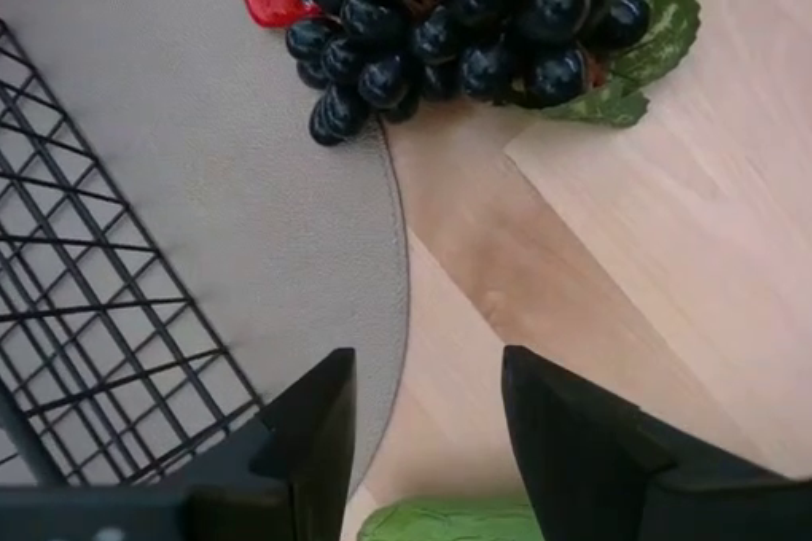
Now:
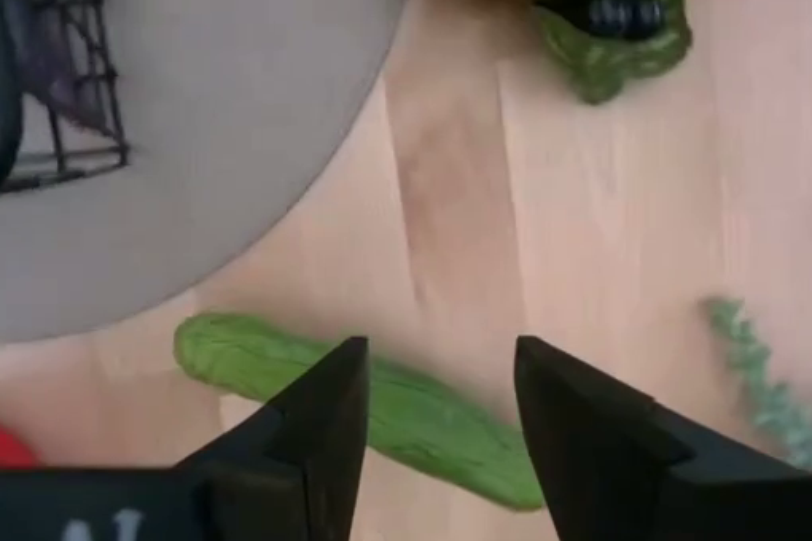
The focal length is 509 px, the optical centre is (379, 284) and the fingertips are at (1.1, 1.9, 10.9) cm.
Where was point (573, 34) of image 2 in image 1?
[539, 108]
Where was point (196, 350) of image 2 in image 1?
out of view
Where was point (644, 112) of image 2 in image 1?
[695, 90]
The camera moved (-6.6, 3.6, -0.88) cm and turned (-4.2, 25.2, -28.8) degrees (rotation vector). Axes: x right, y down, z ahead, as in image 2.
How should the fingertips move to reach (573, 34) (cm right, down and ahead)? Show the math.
Same point in image 1: (539, 108)
Lens distortion: small
Without the rotation = (539, 108) rotated by (4.2, -25.2, 28.8) degrees = (390, 121)
Parallax in x = 390 - 573 = -183 px
Pixels from centre = 390 - 379 = 11 px
Depth = (focal length × move right - pixels from centre × move ahead) / parallax = (509 × (-6.6) - 11 × (-0.88)) / (-183) = (-3359.4 - (-9.68)) / (-183) = -3349.72 / (-183) = 18.3 cm
Right of the camera ≈ 7.1 cm
Down from the camera ≈ -9.1 cm
Offset = (right, down, depth) - fingertips = (7.1, -9.1, 18.3) - (1.1, 1.9, 10.9) = (6.0, -11.0, 7.4) cm
Would the fingertips close on that exact spot? no
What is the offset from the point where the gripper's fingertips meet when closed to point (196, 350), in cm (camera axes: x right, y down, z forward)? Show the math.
Same point in image 1: out of view, so can't triangulate
Depth ≈ 18.4 cm
Right of the camera = (x - centre x) × depth / focal length = (196 - 379) × 18.4 / 509 = -6.6 cm
Down from the camera = (y - centre y) × depth / focal length = (350 - 284) × 18.4 / 509 = 2.4 cm
Offset = (right, down, depth) - fingertips = (-6.6, 2.4, 18.4) - (1.1, 1.9, 10.9) = (-7.7, 0.5, 7.5) cm
Would the fingertips close on that exact spot? no
